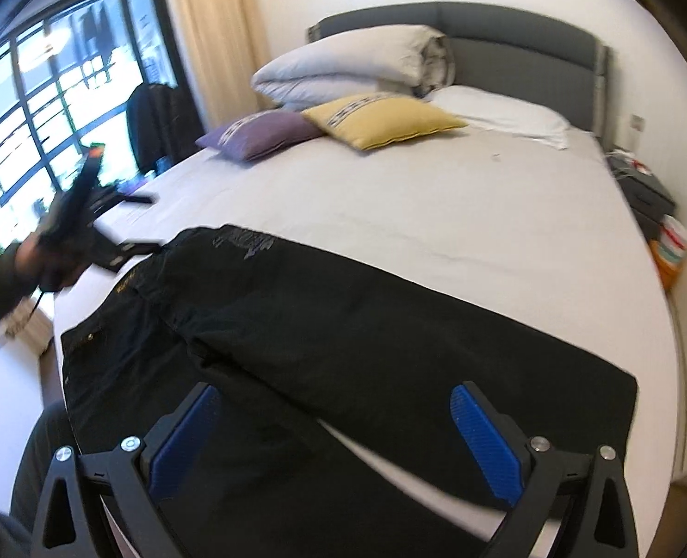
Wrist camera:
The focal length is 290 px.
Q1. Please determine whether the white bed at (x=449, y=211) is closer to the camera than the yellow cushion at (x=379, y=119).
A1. Yes

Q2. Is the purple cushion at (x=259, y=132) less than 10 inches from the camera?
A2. No

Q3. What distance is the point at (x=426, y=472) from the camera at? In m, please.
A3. About 0.172 meters.

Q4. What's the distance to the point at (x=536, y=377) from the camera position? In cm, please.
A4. The depth is 20.4 centimeters.

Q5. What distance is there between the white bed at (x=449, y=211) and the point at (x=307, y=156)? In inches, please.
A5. It comes to 17.8 inches.

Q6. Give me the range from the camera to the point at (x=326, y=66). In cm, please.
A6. Around 108.8 centimeters.

